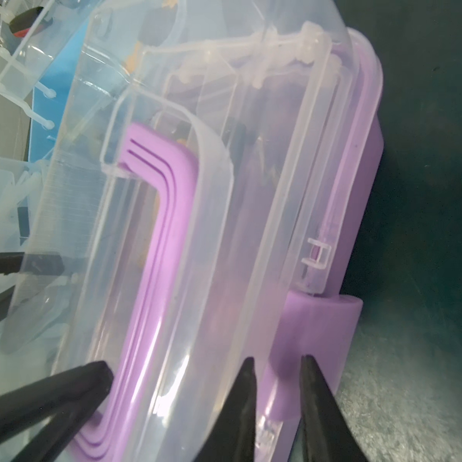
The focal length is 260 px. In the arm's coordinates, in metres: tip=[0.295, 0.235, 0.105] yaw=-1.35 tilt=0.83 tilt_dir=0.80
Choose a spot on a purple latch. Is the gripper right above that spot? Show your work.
Purple latch: pixel (320, 332)
Where the gripper would land: (280, 369)
Offset right in the picture ≈ 0.011 m
Offset up in the picture ≈ 0.012 m
Picture right, in the arm's axes = (cos(yaw), sin(yaw)) = (cos(-1.35), sin(-1.35)) = (0.219, -0.976)
Picture up, in the arm's axes = (-sin(yaw), cos(yaw)) = (0.976, 0.219)
Move = offset right · picture right + offset up · picture up = 0.011 · (0.219, -0.976) + 0.012 · (0.976, 0.219) = (0.014, -0.008) m
New position = tip + move = (0.295, 0.235) + (0.014, -0.008) = (0.309, 0.227) m
Distance to move = √(0.014² + (-0.008)²) = 0.016 m
Lined up (within 0.02 m)? 0.016 < 0.02, so yes
